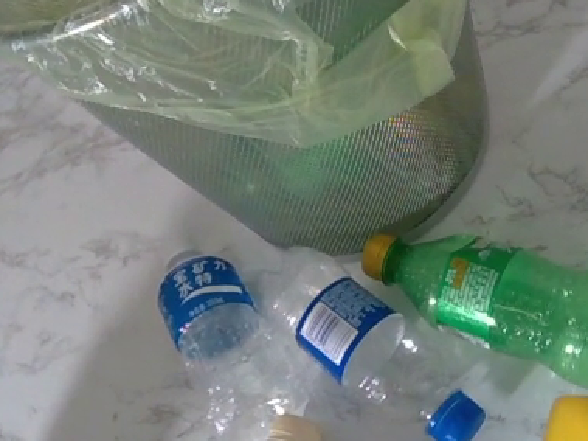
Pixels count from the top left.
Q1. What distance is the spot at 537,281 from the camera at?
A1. 33.5 cm.

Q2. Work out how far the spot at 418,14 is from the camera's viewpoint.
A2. 28.2 cm.

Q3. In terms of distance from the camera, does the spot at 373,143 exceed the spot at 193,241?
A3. No.

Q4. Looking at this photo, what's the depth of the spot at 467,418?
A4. 34.0 cm.

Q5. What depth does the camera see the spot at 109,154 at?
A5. 63.3 cm.

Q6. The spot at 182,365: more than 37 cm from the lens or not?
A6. Yes.

